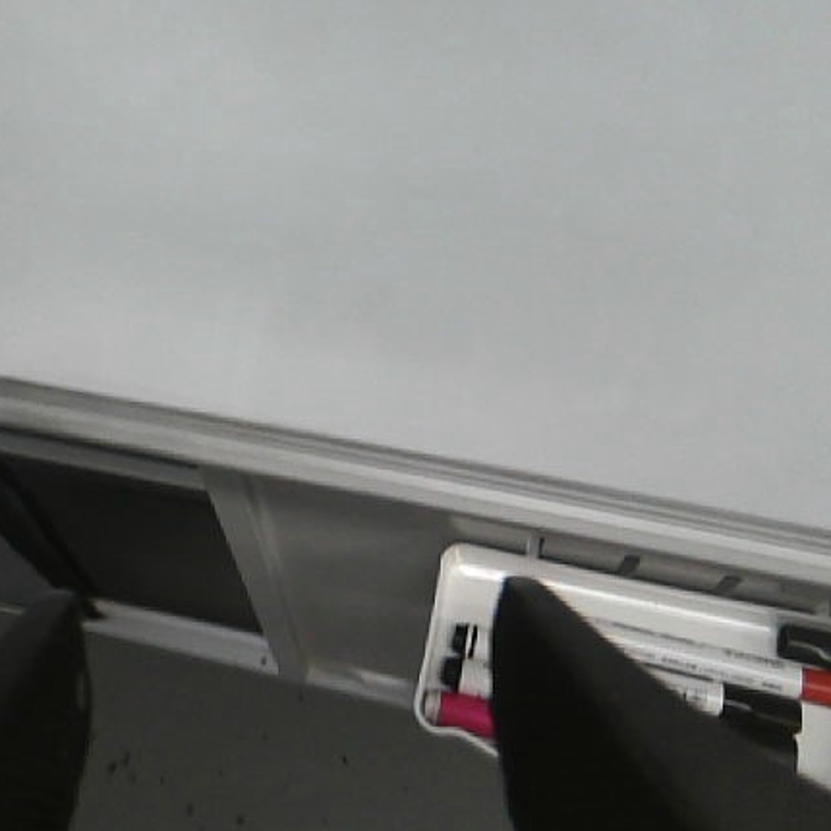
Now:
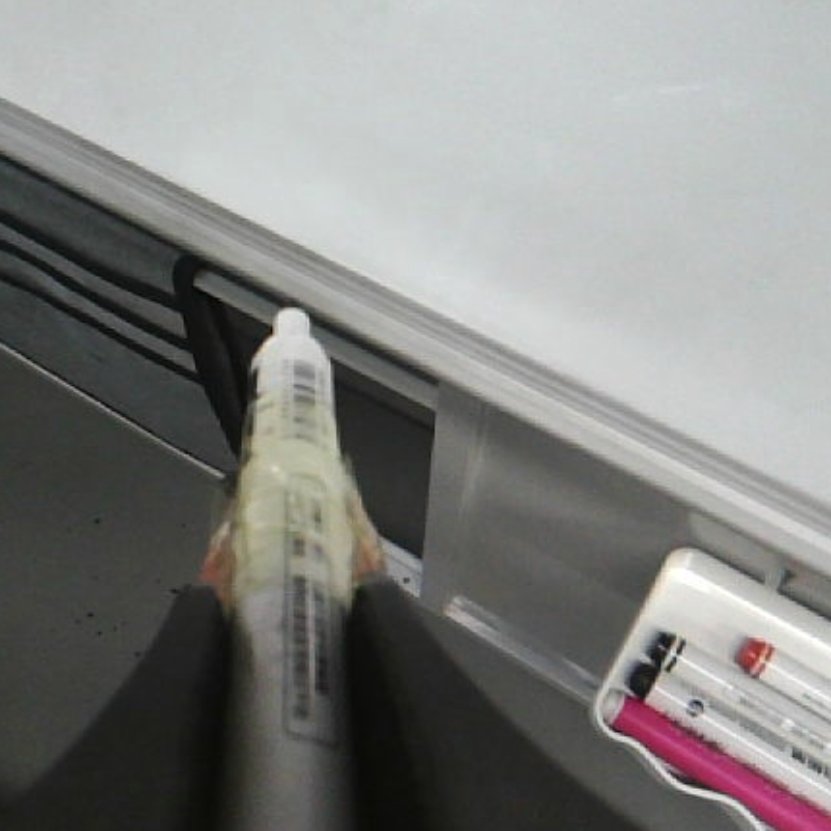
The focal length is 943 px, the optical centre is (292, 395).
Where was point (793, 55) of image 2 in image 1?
[331, 122]
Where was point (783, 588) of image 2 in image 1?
[542, 553]
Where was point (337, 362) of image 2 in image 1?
[115, 474]
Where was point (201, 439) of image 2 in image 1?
[25, 588]
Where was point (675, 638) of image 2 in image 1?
[468, 626]
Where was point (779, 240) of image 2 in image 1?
[379, 267]
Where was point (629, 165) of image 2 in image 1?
[248, 237]
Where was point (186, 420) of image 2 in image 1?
[3, 574]
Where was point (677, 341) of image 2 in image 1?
[339, 369]
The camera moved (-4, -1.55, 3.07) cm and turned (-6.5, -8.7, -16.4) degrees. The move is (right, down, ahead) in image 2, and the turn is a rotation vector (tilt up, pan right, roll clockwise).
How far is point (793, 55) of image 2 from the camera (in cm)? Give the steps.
Same point in image 1: (331, 122)
Lens distortion: small
Corrected for the turn = (331, 122) rotated by (6.5, 8.7, 16.4) degrees = (576, 40)
Shift in x = 576 - 793 = -217 px
Pixels from centre = 576 - 292 = 284 px
Depth = (focal length * move right - pixels from centre * move ahead) / shift = (943 * (-4) - 284 * 3.07) / (-217) = (-3772 - 871.88) / (-217) = -4643.88 / (-217) = 21.4 cm
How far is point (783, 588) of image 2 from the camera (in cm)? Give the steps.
Same point in image 1: (542, 553)
Lens distortion: small
Corrected for the turn = (542, 553) rotated by (6.5, 8.7, 16.4) degrees = (653, 538)
Shift in x = 653 - 783 = -130 px
Pixels from centre = 653 - 292 = 361 px
Depth = (focal length * move right - pixels from centre * move ahead) / shift = (943 * (-4) - 361 * 3.07) / (-130) = (-3772 - 1108.27) / (-130) = -4880.27 / (-130) = 37.5 cm
